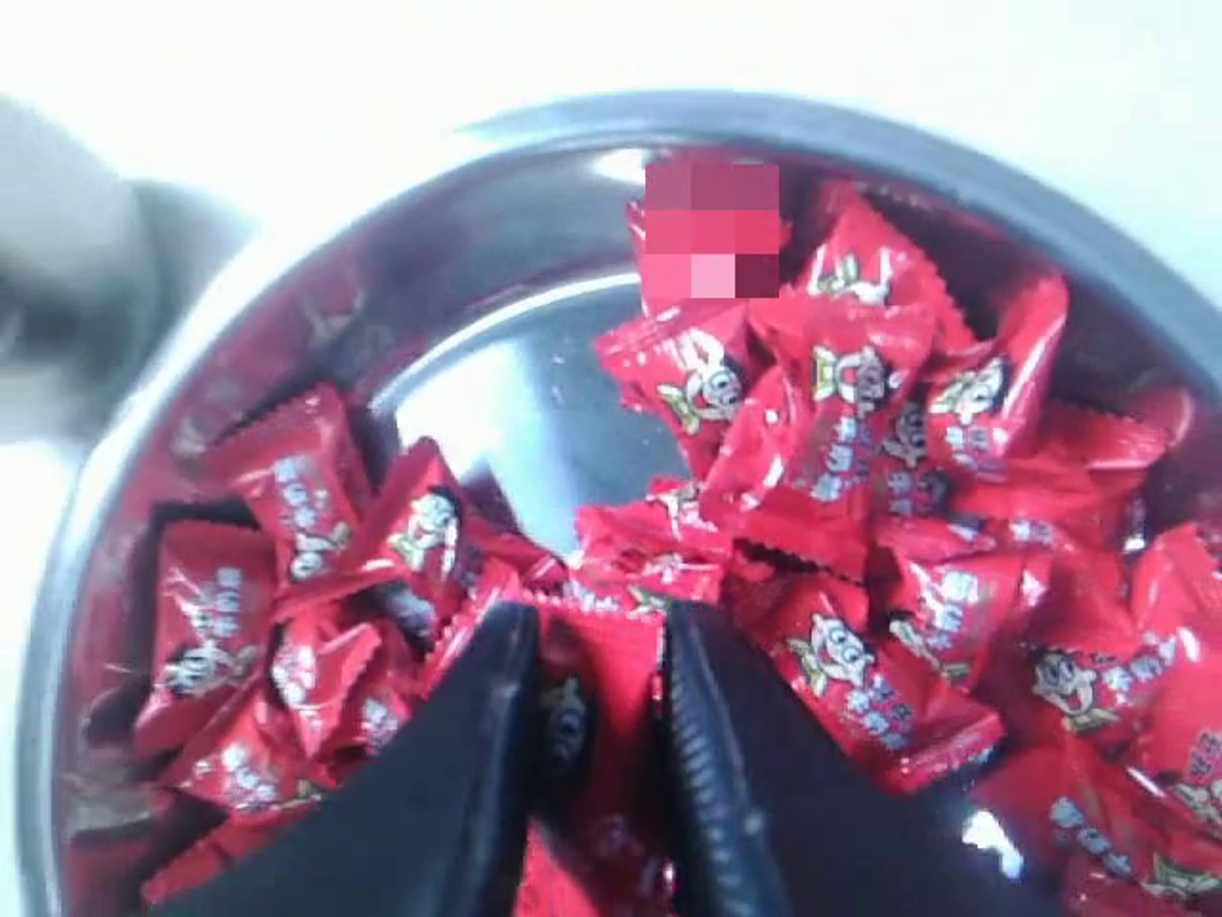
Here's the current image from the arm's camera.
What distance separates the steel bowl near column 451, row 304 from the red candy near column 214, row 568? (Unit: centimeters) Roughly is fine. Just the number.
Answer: 7
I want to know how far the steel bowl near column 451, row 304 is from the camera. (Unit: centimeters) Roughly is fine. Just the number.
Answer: 19
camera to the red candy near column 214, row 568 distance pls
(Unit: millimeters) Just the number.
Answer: 188
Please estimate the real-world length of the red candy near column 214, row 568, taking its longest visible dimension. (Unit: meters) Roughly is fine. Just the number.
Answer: 0.04
